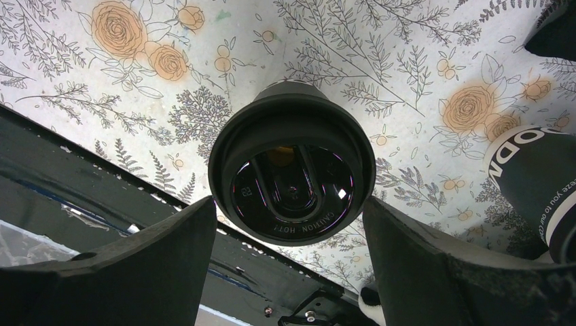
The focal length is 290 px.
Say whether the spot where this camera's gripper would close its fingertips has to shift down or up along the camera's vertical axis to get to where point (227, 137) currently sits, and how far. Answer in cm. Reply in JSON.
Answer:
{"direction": "up", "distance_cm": 3.2}

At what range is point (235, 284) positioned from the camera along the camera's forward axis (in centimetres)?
35.1

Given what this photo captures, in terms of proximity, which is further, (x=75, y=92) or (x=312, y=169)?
(x=75, y=92)

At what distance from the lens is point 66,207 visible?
11.62 inches

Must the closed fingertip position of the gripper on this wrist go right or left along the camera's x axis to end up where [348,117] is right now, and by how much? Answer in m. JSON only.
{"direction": "right", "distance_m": 0.028}

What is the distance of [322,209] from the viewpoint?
0.490 ft

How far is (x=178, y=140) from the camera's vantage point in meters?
0.264

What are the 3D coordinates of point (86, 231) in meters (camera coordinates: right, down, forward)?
(-0.218, 0.070, 0.311)

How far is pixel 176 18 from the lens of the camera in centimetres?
21.6

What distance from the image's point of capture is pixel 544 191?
201 millimetres

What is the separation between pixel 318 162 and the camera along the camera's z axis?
0.456 feet

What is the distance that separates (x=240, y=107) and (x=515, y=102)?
23.6 centimetres

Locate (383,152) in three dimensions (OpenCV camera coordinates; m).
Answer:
(0.086, -0.013, 0.272)

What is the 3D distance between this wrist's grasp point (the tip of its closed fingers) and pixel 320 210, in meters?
0.016

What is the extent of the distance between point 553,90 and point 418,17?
5.42 inches

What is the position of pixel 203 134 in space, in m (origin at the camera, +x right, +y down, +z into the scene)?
(-0.078, -0.028, 0.262)

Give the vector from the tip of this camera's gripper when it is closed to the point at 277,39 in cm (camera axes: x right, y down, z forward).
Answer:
(-0.9, -11.5, 7.5)

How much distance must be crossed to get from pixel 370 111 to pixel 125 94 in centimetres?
20.8

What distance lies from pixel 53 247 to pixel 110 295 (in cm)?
34.7

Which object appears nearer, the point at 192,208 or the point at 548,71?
the point at 192,208

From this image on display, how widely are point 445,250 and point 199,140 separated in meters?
0.228

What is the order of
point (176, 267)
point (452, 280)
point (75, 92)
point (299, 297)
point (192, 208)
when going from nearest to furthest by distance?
point (452, 280) < point (176, 267) < point (192, 208) < point (75, 92) < point (299, 297)

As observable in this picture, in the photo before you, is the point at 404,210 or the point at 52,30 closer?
the point at 52,30

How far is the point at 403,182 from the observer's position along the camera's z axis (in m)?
0.289

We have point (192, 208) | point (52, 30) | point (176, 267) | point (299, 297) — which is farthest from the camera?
point (299, 297)

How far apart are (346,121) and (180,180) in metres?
0.201

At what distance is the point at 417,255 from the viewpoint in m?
0.085
